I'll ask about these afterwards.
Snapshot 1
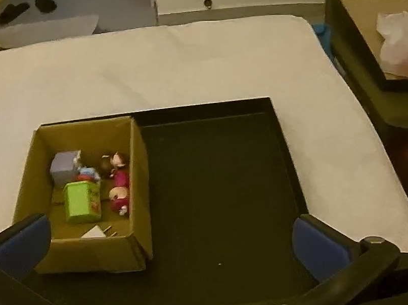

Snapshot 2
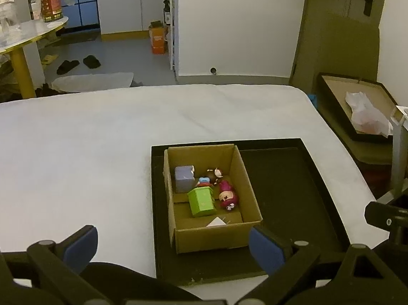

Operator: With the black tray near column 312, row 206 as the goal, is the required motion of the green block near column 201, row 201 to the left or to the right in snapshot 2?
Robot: right
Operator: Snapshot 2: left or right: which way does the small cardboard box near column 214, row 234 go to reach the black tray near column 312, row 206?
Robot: right
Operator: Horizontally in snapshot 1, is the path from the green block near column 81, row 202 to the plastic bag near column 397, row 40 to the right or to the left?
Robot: right
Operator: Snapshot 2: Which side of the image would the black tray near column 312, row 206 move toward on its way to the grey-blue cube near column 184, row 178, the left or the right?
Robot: left
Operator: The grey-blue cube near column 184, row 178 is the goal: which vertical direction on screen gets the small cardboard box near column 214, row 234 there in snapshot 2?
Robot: up
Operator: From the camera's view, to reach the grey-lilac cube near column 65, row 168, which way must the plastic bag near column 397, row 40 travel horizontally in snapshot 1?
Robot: left
